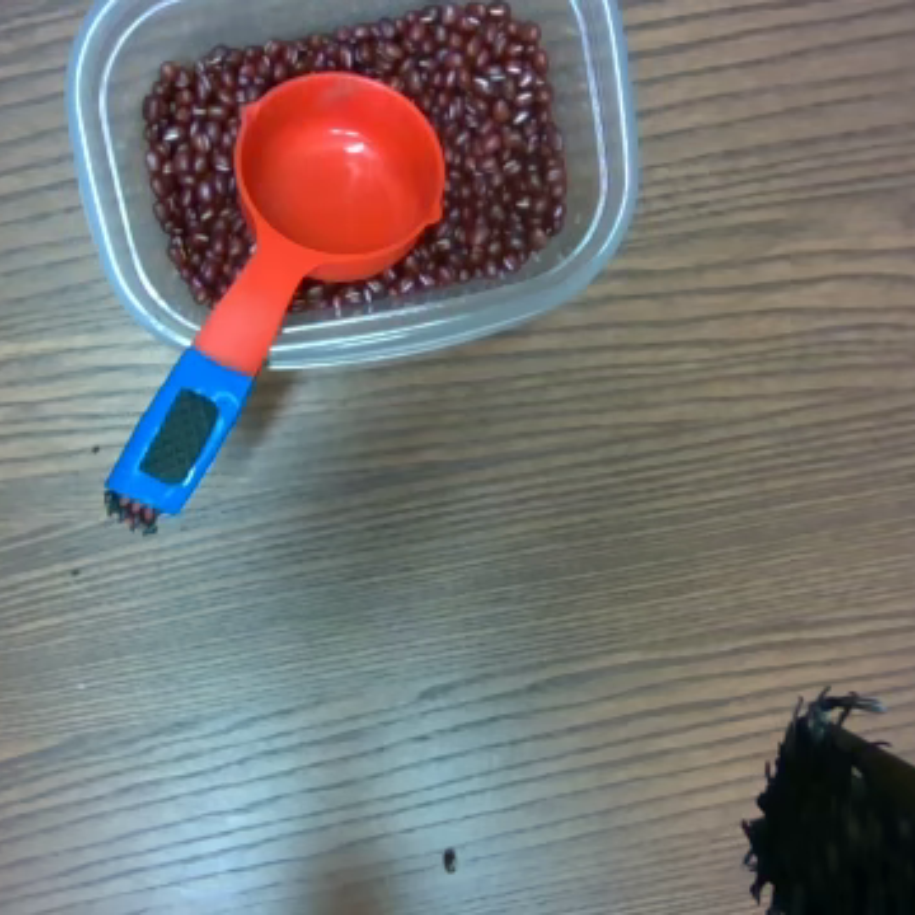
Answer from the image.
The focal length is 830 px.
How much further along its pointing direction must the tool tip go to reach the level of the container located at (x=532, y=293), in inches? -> 6.7 inches
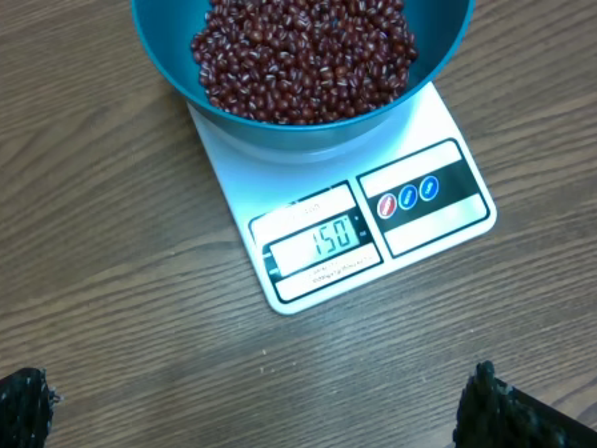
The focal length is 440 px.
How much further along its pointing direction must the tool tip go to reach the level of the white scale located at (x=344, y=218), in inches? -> 6.9 inches
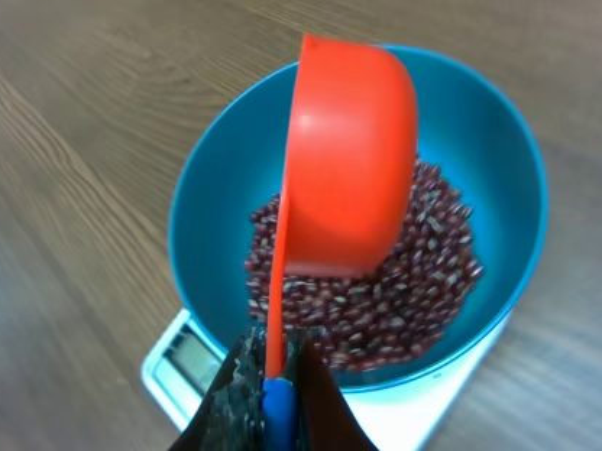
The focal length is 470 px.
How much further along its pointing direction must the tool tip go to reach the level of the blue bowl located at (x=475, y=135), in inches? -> 5.9 inches
